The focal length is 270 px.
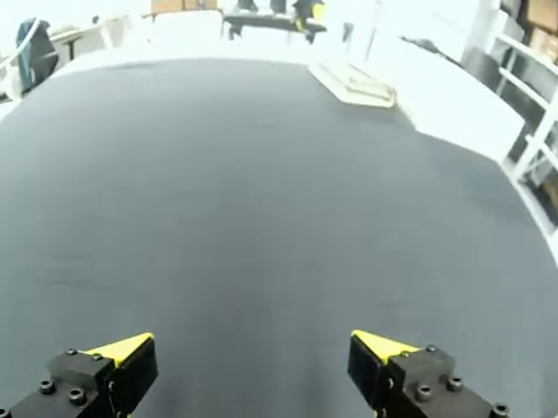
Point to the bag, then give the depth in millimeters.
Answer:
(355, 81), 518 millimeters

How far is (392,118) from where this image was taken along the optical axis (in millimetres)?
511

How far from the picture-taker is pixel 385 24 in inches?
84.10

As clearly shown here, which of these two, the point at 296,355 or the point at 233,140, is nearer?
the point at 296,355

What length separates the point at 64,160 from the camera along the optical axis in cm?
28.7

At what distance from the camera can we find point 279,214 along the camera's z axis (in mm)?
275

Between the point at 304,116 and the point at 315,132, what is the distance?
0.173 feet

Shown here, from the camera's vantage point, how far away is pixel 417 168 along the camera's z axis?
39.5cm

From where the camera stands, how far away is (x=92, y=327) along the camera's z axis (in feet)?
0.528

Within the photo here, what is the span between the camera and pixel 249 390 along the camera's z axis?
15.7 cm

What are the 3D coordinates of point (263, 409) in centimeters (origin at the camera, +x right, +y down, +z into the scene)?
(-0.7, 13.7, 14.9)

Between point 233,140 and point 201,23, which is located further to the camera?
point 201,23

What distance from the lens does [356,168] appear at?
0.355 m

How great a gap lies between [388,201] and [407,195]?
0.143 ft

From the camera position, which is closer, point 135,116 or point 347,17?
point 135,116

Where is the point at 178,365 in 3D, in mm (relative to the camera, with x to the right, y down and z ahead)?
(-70, 111, 159)

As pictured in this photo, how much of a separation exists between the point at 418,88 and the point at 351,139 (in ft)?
0.825

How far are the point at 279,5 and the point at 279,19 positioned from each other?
17.6 cm
